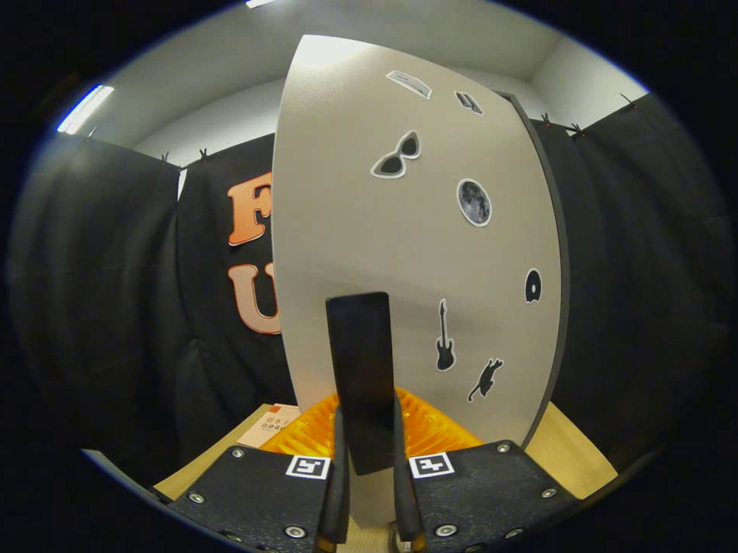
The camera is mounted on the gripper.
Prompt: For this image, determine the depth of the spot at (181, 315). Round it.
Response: approximately 0.80 m

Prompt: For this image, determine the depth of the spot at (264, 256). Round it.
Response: approximately 0.79 m

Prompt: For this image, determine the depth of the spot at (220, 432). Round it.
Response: approximately 0.73 m

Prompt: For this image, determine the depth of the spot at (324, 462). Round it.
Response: approximately 0.06 m

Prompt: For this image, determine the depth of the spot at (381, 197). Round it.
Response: approximately 0.14 m

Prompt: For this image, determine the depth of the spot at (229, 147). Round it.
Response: approximately 0.89 m

